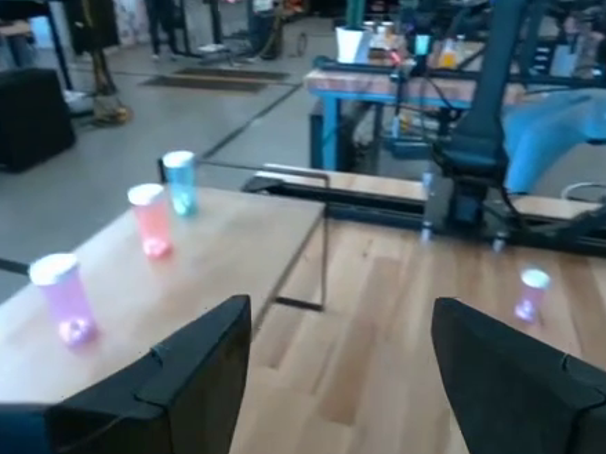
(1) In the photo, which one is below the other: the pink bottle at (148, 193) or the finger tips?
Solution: The finger tips appear below the pink bottle at (148, 193) in the photo.
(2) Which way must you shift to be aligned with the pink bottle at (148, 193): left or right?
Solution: The answer is left.
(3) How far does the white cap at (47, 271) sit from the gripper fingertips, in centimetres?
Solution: Something like 24.4 cm.
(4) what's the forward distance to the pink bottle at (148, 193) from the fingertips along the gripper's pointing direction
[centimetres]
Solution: Roughly 26.7 cm.
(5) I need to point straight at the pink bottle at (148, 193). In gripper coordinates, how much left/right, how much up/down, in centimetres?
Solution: It's 14.6 cm left and 3.5 cm down.
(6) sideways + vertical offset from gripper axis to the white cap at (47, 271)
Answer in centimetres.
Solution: Move 17.6 cm left and 5.8 cm down.
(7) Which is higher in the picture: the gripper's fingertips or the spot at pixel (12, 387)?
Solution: In the picture, the gripper's fingertips appear higher than the spot at pixel (12, 387).
